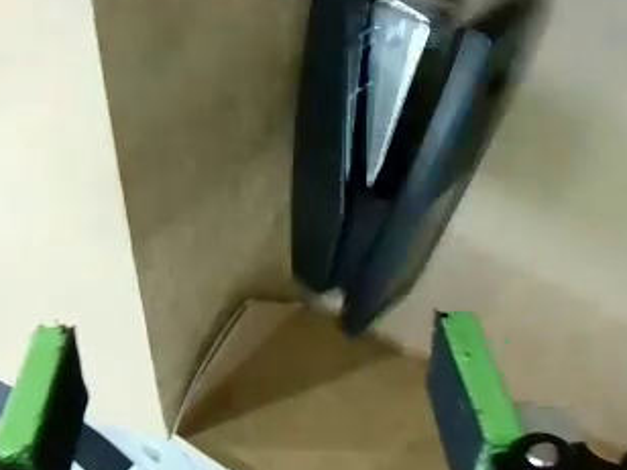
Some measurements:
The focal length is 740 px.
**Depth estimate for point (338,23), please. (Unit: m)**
around 0.187 m

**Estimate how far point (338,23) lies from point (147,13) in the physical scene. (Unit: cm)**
around 5.2 cm

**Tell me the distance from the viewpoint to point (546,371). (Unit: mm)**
around 251 mm

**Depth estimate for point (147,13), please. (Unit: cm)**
around 16.1 cm

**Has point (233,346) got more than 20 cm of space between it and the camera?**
yes

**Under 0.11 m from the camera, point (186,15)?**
no

